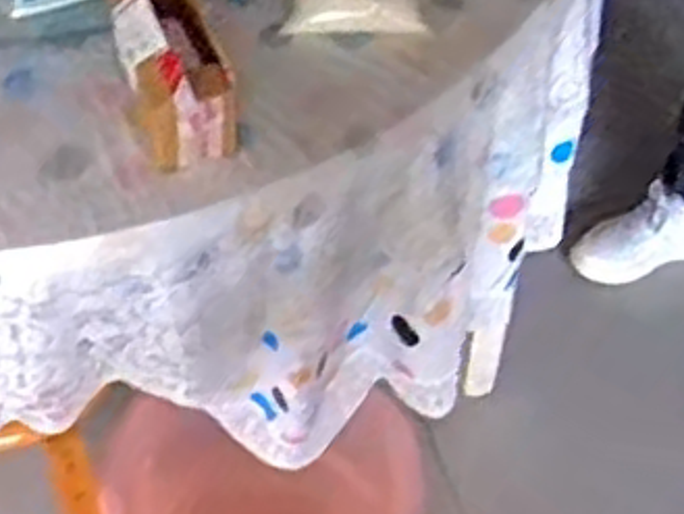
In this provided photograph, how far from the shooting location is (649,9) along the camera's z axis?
1708mm

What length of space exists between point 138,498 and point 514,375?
646 millimetres

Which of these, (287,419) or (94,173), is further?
(287,419)

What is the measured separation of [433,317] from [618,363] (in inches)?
28.06

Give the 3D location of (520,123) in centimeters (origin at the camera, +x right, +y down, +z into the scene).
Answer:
(16.6, -12.5, 117.9)

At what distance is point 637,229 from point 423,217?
2.807ft

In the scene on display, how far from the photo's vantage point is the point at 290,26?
3.475 ft

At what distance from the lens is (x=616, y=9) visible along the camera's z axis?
171.6 centimetres

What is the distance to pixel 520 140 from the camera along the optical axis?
1.187 metres

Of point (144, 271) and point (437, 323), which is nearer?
point (144, 271)

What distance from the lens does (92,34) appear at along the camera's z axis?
40.44 inches

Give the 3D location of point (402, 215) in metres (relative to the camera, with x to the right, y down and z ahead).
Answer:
(0.049, -0.035, 1.044)

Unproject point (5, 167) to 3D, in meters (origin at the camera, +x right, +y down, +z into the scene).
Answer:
(-0.266, -0.071, 0.952)

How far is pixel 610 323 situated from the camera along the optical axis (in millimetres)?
1830

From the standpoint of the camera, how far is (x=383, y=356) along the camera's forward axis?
1.309 metres

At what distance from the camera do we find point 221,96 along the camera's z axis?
3.019 feet

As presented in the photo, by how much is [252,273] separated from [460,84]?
0.241 meters

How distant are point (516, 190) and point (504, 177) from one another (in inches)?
1.37

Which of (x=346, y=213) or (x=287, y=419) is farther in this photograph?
(x=287, y=419)

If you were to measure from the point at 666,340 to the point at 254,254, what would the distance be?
995 millimetres

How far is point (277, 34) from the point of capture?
3.468 ft
